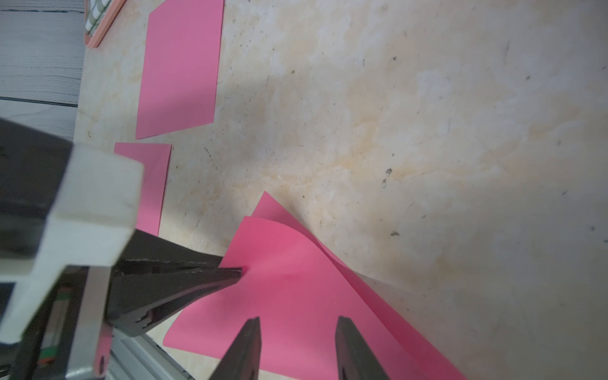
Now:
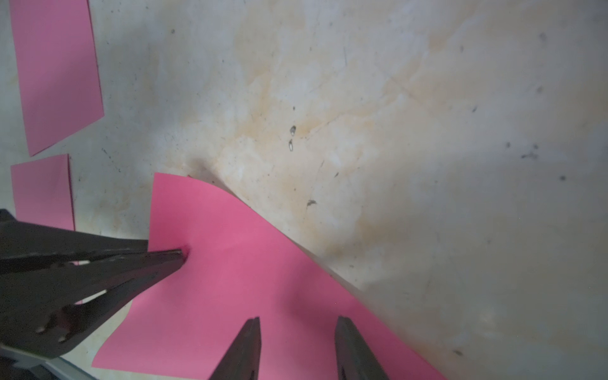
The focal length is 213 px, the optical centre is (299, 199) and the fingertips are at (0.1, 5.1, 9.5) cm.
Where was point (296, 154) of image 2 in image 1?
[388, 191]
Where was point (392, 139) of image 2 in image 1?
[481, 200]
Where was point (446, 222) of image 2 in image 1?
[522, 278]
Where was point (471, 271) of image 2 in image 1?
[541, 325]
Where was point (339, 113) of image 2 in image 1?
[435, 168]
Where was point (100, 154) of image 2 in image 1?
[202, 151]
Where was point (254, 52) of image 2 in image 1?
[364, 103]
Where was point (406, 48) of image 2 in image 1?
[507, 131]
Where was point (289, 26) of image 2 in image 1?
[402, 91]
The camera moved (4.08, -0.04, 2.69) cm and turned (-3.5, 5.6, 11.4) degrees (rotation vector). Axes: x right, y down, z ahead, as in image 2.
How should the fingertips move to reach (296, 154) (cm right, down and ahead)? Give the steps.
Match in image 1: (388, 191)
Lens distortion: small
Corrected for the turn = (388, 191) rotated by (3.5, -5.6, -11.4) degrees = (361, 164)
Shift in x = 361 − 296 = 65 px
Pixels from centre = 361 − 299 = 62 px
Depth = (focal length × move right − pixels from centre × move ahead) / shift = (213 × 4.08 − 62 × 2.69) / 65 = (869.04 − 166.78) / 65 = 702.26 / 65 = 10.8 cm
Right of the camera = (x − centre x) × depth / focal length = (296 − 299) × 10.8 / 213 = -0.2 cm
Down from the camera = (y − centre y) × depth / focal length = (154 − 199) × 10.8 / 213 = -2.3 cm
Offset = (right, down, depth) − fingertips = (-0.2, -2.3, 10.8) − (0.1, 5.1, 9.5) = (-0.3, -7.4, 1.3) cm
Is that point where the fingertips would close? no
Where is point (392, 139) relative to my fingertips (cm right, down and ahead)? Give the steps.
Match in image 1: (481, 200)
Lens distortion: small
Corrected for the turn = (481, 200) rotated by (3.5, -5.6, -11.4) degrees = (444, 156)
Shift in x = 444 − 392 = 52 px
Pixels from centre = 444 − 299 = 145 px
Depth = (focal length × move right − pixels from centre × move ahead) / shift = (213 × 4.08 − 145 × 2.69) / 52 = (869.04 − 390.05) / 52 = 478.99 / 52 = 9.2 cm
Right of the camera ≈ 4.0 cm
Down from the camera ≈ -2.4 cm
Offset = (right, down, depth) − fingertips = (4.0, -2.4, 9.2) − (0.1, 5.1, 9.5) = (3.9, -7.5, -0.3) cm
Is that point where the fingertips would close? no
